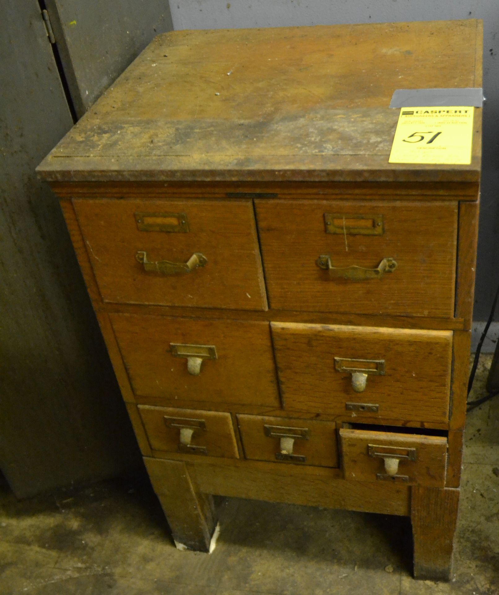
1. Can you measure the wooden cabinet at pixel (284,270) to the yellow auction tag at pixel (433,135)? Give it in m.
It comes to 0.26 meters.
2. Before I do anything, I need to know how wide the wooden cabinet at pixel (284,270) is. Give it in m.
0.54 meters
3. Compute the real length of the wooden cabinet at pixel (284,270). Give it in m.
Roughly 0.79 meters at its longest.
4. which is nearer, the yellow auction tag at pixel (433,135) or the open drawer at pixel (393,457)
The yellow auction tag is in front.
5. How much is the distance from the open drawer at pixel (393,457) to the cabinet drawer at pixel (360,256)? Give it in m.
Estimated: 0.34 meters.
